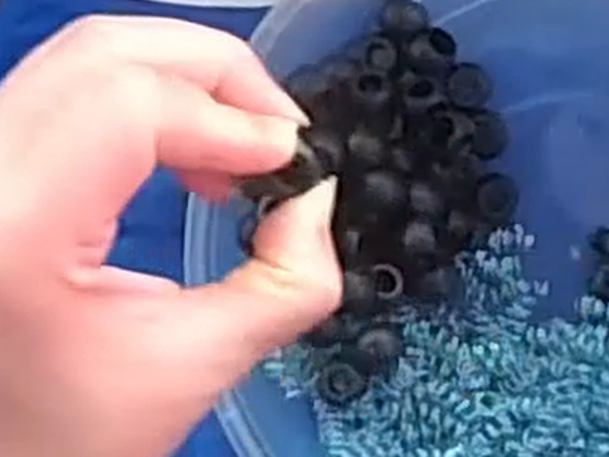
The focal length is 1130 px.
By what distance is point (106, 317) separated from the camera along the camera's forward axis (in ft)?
0.761

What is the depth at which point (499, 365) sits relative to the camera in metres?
0.350

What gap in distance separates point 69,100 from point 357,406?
172 millimetres

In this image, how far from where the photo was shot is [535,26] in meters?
0.354

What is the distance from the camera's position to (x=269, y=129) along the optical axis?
0.236 meters

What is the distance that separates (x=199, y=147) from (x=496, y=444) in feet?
0.550

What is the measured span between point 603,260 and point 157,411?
0.556 ft

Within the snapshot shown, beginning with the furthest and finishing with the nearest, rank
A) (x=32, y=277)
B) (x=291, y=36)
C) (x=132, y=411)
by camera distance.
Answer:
(x=291, y=36), (x=132, y=411), (x=32, y=277)

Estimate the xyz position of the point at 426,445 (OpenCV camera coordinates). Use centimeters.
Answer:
(3.9, 7.0, 35.9)

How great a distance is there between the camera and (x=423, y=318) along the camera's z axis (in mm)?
357

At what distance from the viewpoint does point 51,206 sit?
211 millimetres

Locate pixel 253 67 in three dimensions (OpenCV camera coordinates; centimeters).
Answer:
(-1.0, -3.4, 24.8)

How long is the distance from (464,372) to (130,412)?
14.0cm

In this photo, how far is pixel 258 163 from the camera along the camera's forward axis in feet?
0.773

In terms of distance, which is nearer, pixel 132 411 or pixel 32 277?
pixel 32 277

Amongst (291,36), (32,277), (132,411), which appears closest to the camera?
(32,277)

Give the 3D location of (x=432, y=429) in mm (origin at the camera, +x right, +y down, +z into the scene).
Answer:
(41, 64, 356)

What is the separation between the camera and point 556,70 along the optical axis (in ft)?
1.166

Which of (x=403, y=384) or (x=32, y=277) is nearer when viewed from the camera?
(x=32, y=277)

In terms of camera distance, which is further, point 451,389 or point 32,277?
point 451,389

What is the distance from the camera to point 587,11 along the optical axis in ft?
1.151

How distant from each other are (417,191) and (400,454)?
86mm
